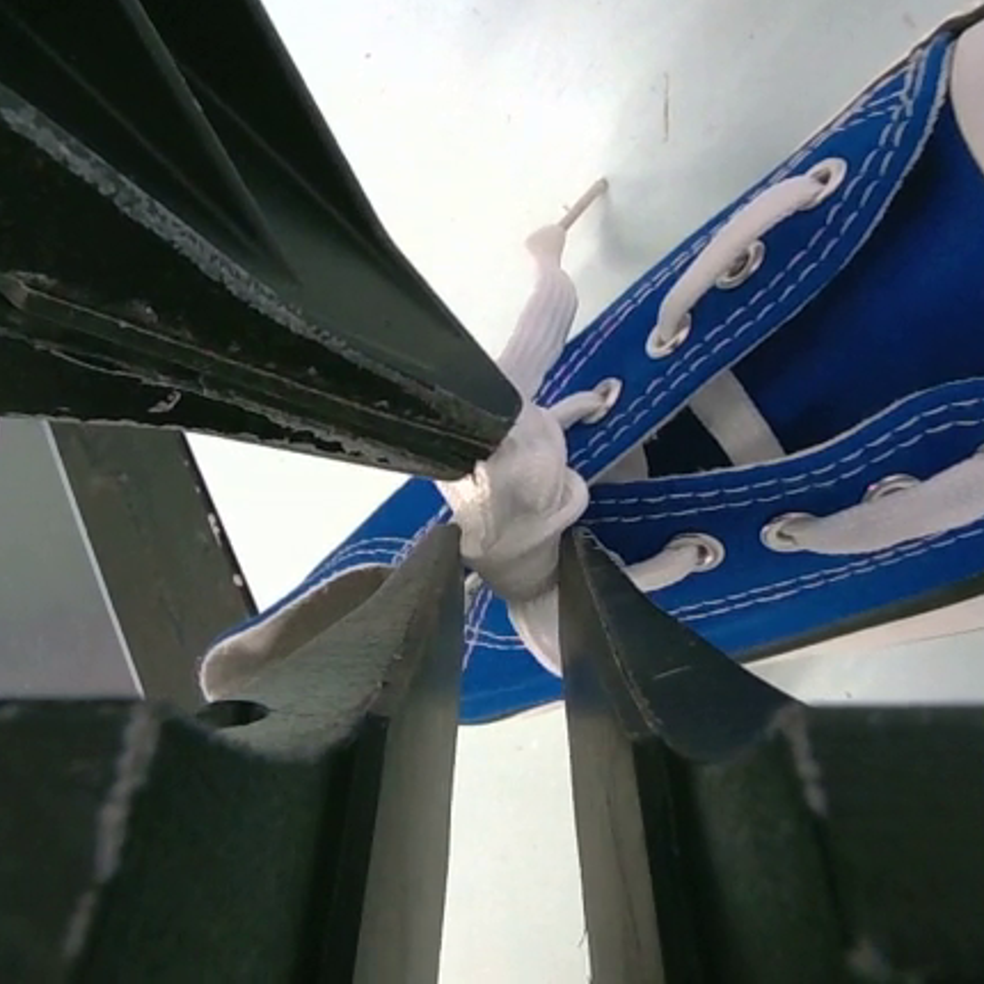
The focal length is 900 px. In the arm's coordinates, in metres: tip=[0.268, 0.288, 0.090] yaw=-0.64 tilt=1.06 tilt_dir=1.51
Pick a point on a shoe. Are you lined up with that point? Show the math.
Shoe: pixel (873, 355)
Spot straight below the gripper: (739, 497)
Gap right in the picture ~ 0.048 m
Gap up in the picture ~ 0.031 m
Picture right, in the arm's axes = (cos(yaw), sin(yaw)) = (cos(-0.64), sin(-0.64)) = (0.802, -0.597)
Picture up, in the arm's axes = (-sin(yaw), cos(yaw)) = (0.597, 0.802)
Move = gap right * picture right + gap up * picture up = 0.048 * (0.802, -0.597) + 0.031 * (0.597, 0.802) = (0.057, -0.004) m
Goal = tip + move = (0.268, 0.288) + (0.057, -0.004) = (0.325, 0.284) m
Length of the move = sqrt(0.057**2 + (-0.004)**2) = 0.057 m
Lined up (within 0.02 m)? 0.057 >= 0.02, so no
